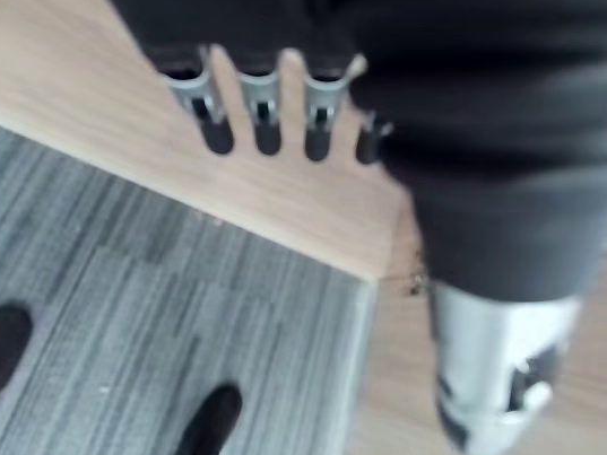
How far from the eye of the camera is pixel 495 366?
0.287ft

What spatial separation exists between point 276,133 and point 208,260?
0.466 meters

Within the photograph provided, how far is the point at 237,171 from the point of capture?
581 millimetres

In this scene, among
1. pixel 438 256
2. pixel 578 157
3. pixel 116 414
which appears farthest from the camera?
pixel 116 414

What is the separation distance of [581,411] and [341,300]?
0.409m

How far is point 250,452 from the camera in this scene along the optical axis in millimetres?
572

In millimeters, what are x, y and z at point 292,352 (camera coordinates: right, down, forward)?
(-21, 229, 637)

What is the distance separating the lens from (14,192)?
1.606 ft

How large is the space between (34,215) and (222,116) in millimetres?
488

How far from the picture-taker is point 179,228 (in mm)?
583

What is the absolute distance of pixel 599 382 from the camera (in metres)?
0.366

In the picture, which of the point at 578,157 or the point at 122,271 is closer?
the point at 578,157

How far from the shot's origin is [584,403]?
374 millimetres

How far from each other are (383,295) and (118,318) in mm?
462

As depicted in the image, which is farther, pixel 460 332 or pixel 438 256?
pixel 460 332

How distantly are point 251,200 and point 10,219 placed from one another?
1.073 feet

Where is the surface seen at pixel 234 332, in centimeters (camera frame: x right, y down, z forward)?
(-11.7, 17.8, 59.5)

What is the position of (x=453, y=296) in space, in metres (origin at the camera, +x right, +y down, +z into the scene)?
(0.035, 0.016, 0.078)

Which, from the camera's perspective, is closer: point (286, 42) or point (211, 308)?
point (286, 42)

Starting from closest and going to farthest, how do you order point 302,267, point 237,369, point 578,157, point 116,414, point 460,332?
point 578,157
point 460,332
point 116,414
point 237,369
point 302,267

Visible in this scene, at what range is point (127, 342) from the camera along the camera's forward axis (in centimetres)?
52.0

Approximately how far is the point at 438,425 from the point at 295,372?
24.9 centimetres

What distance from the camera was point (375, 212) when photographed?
706 mm
